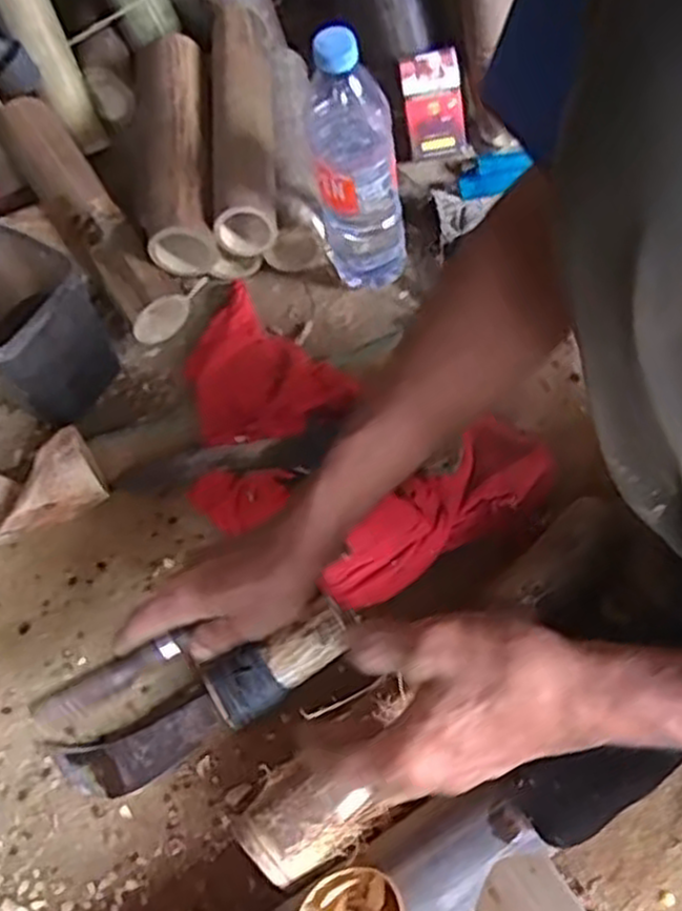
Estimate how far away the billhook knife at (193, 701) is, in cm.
59.7
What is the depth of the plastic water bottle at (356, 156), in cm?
68.5
